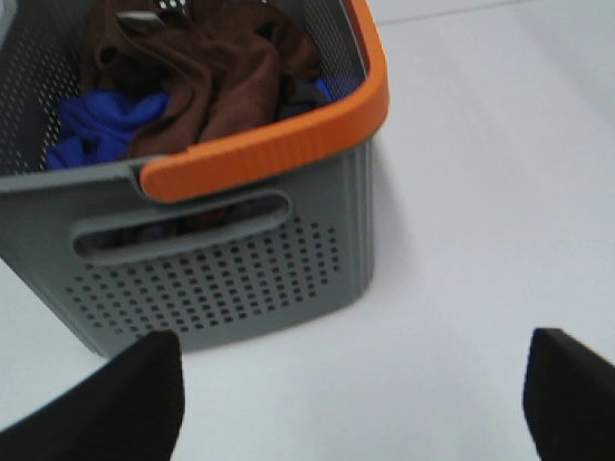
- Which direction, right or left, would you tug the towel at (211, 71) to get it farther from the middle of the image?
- left
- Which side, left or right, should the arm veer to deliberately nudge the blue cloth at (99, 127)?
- left
